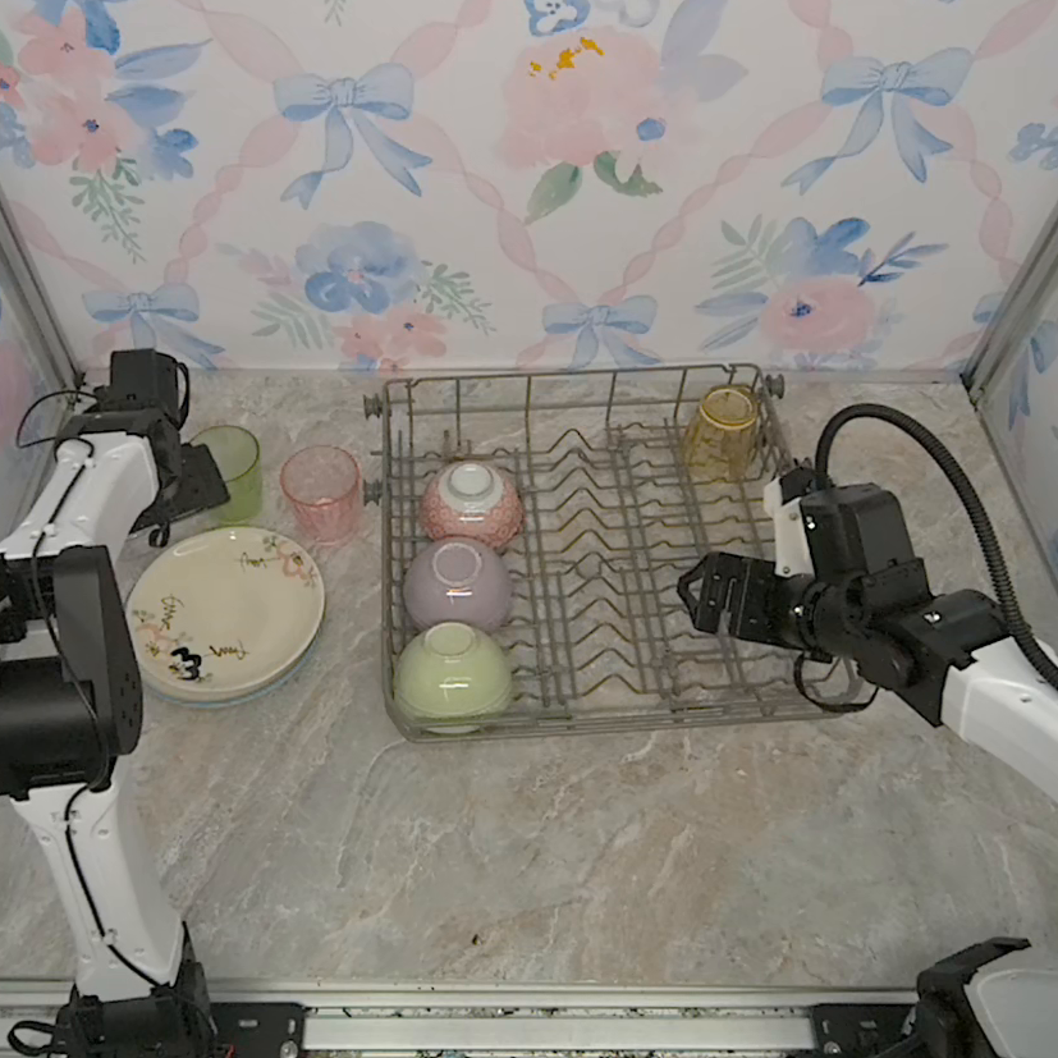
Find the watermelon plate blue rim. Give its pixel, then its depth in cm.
(257, 697), 91.5 cm
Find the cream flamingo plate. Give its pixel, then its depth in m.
(209, 612), 0.979 m
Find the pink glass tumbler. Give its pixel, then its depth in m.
(319, 482), 1.039 m
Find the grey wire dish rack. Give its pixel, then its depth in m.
(618, 473), 1.138 m
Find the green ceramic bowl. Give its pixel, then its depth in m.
(453, 676), 0.887 m
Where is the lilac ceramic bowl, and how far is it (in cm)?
(445, 580), 95.1 cm
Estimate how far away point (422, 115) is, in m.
0.997
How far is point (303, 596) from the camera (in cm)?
98.0
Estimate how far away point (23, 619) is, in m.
0.573
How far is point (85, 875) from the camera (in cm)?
58.9
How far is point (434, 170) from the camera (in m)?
1.045
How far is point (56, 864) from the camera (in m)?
0.586
